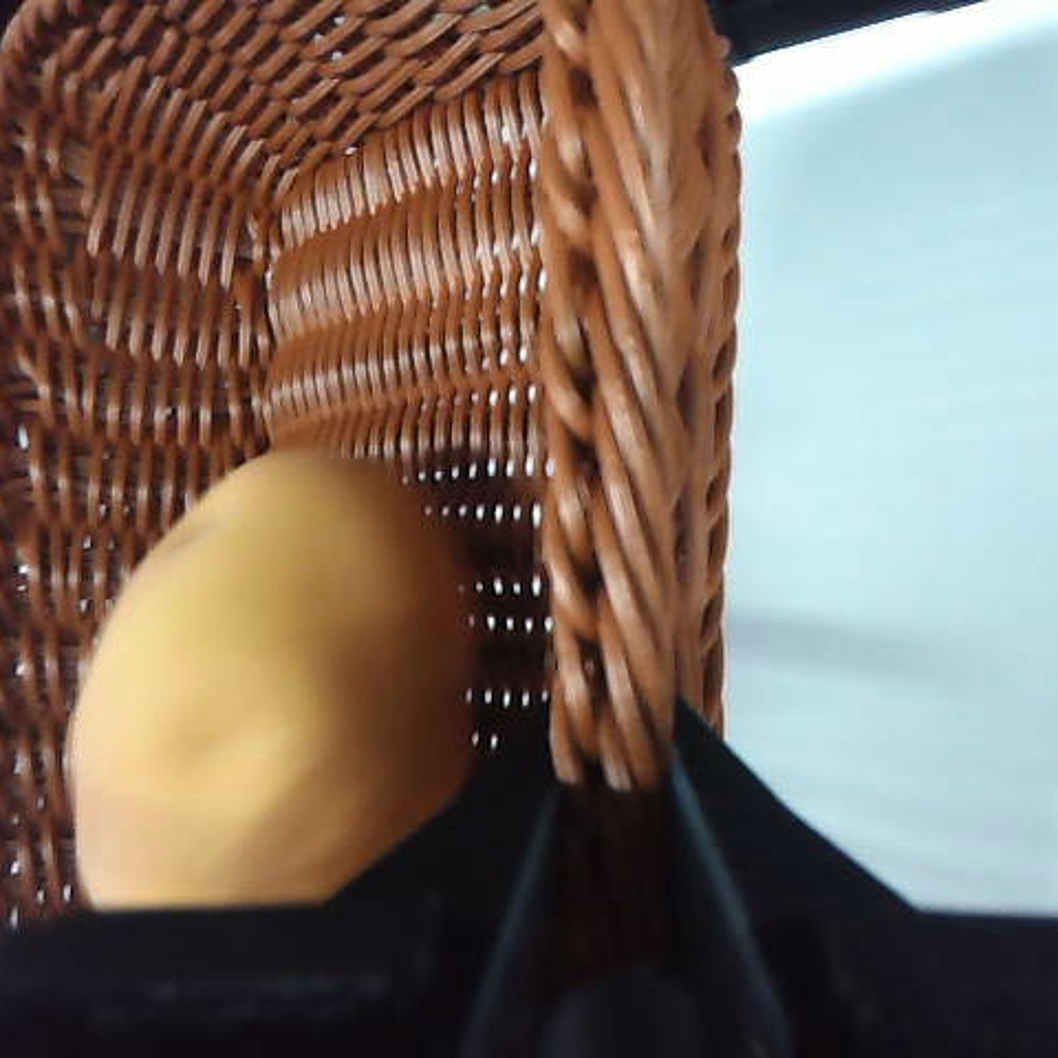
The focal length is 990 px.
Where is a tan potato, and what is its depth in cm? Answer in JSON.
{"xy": [270, 726], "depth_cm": 15.5}
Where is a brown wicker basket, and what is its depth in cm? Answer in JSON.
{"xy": [422, 236], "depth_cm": 22.0}
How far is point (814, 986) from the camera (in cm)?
6.4
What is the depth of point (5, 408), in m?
0.23
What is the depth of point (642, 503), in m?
0.11
